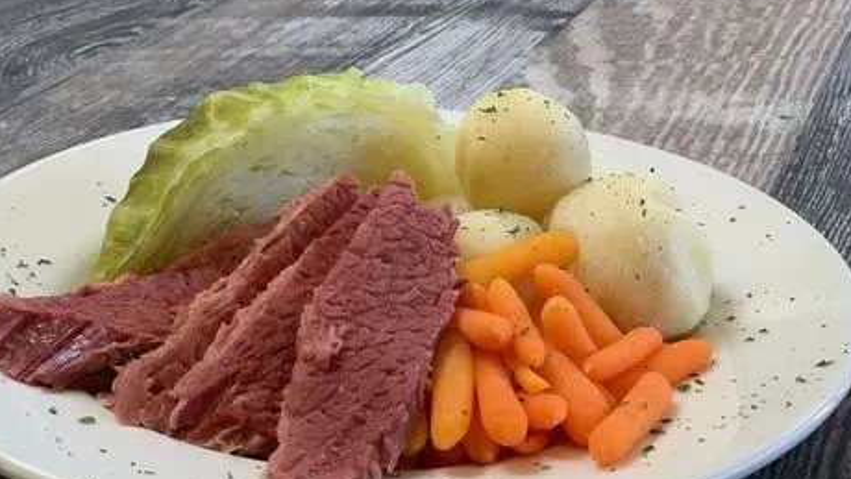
Operator: How far away does the baby carrot at column 452, row 391 sit from the point where this was shot (meters)?
Robot: 0.654 metres.
Operator: How far away does the corned beef slice at column 367, row 352 sit from the point where this was shot (meters)?
Robot: 0.656 metres.
Operator: How far away does the surface at column 844, row 117 sit from the point where this was shot (meters)?
Robot: 0.989 metres.
Operator: How far away does the cabbage wedge at column 271, row 159 sit from the point where this was shot (meters)?
Robot: 0.774 metres.
Operator: How far away does the sliced corned beef at column 89, row 320 sit from the point where this was shot (meters)?
Robot: 0.694 metres.
Operator: How far away does the boiled potato at column 639, row 252 sit from the point where this was shot (meters)?
Robot: 0.704 metres.
Operator: How far is the corned beef slice at column 367, row 352 from the boiled potato at column 639, row 252 (meters)?
Robot: 0.102 metres.
